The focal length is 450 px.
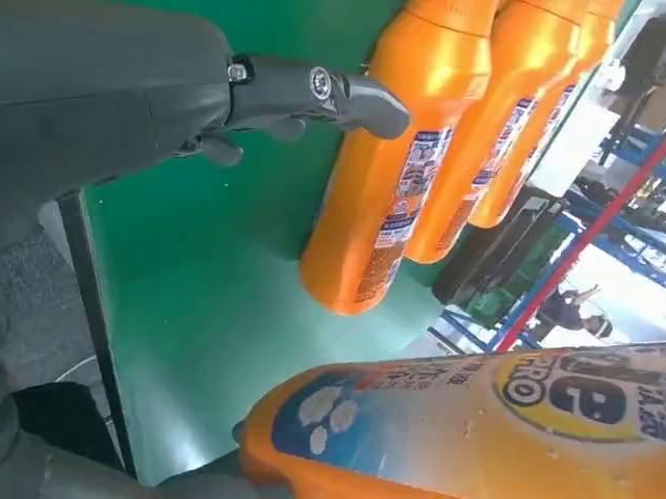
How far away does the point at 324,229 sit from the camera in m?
0.36

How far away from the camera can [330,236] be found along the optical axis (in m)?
0.36

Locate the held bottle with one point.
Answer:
[506, 426]

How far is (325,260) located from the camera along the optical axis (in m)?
0.37

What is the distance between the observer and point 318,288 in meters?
0.39

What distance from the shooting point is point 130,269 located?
265 mm

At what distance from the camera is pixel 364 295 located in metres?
0.39
